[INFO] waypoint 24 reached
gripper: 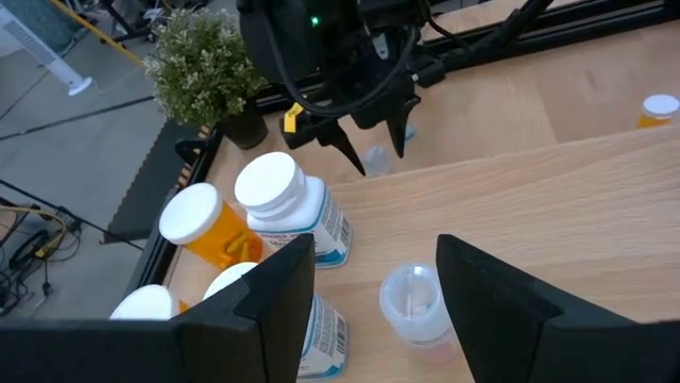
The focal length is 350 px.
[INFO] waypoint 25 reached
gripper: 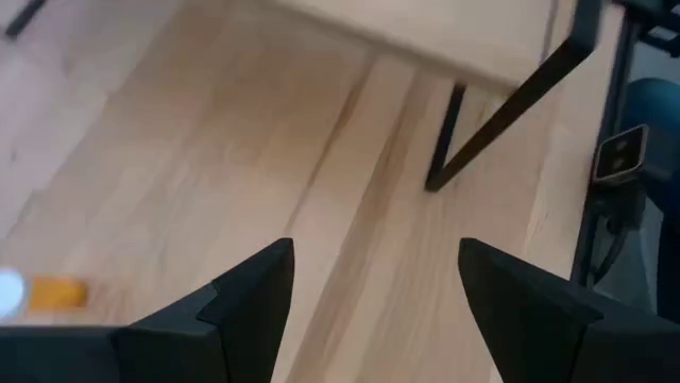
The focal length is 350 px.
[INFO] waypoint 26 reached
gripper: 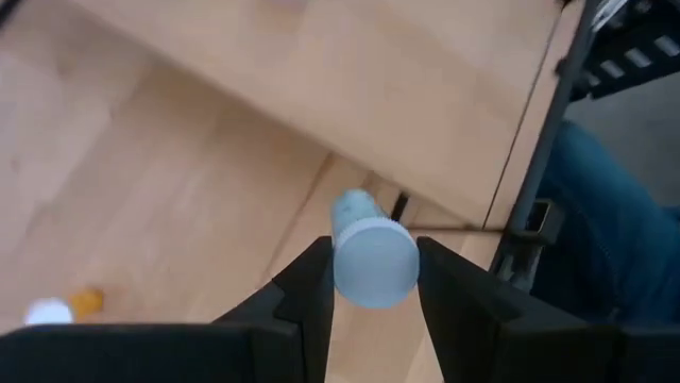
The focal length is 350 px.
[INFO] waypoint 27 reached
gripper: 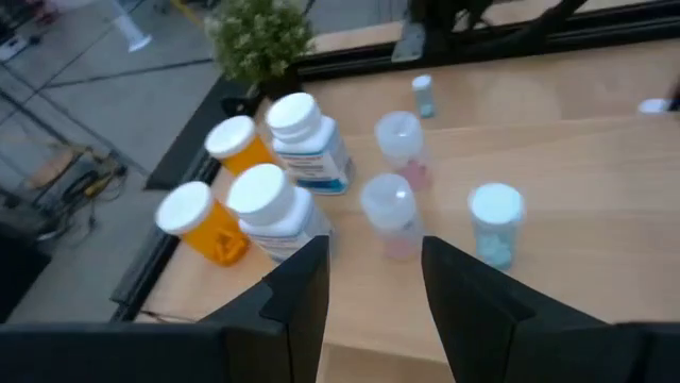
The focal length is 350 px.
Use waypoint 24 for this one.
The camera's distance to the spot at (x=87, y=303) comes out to 1.81 meters.
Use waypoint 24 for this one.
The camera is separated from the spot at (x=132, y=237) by 1.97 meters.
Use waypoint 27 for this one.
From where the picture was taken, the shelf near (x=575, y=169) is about 0.24 meters away.
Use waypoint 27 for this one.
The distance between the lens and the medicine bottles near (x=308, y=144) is 0.26 meters.
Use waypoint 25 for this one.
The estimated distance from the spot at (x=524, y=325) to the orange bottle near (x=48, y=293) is 0.26 meters.
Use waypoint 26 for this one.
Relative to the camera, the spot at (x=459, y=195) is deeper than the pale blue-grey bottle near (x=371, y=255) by 0.13 meters.
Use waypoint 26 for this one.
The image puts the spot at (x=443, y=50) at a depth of 0.23 meters.
